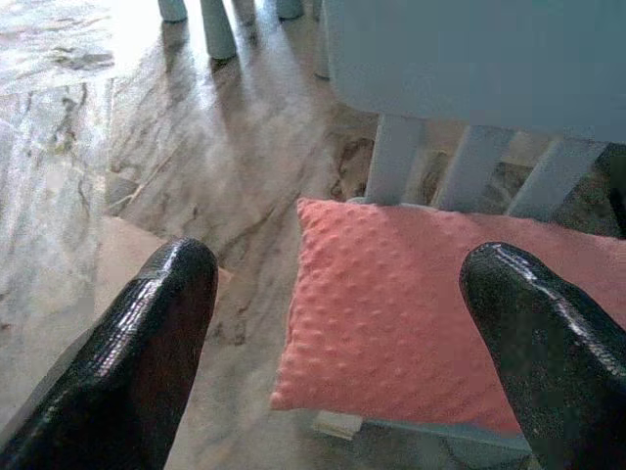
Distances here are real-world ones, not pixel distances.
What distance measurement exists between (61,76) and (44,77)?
1.65 inches

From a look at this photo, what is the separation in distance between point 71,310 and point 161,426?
33.12 inches

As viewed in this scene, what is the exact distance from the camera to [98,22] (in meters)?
1.123

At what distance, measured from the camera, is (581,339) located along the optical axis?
64 mm

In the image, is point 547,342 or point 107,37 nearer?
point 547,342

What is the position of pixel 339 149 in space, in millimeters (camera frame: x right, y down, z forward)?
(61, -202, 926)

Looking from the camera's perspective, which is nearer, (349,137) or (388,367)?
(388,367)

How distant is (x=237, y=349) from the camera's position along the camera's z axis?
0.731 meters

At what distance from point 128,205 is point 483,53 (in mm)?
788

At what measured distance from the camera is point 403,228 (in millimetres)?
429

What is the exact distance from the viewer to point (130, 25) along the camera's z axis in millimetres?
1118

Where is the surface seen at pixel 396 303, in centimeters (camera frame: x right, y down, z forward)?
(8.1, 6.6, 39.0)

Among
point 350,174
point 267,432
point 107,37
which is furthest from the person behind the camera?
point 107,37

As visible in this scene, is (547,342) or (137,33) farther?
(137,33)

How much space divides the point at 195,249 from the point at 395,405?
1.089 ft

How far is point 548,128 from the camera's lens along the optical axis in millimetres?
353

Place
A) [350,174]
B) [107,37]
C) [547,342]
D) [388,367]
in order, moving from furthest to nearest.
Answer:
[107,37], [350,174], [388,367], [547,342]

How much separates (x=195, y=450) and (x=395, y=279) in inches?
19.38

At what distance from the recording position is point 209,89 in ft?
3.326

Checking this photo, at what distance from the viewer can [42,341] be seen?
0.751 metres

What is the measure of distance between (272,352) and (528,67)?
0.596 m

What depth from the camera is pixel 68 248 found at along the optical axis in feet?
2.728

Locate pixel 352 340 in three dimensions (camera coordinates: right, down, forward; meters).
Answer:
(0.037, 0.100, 0.381)
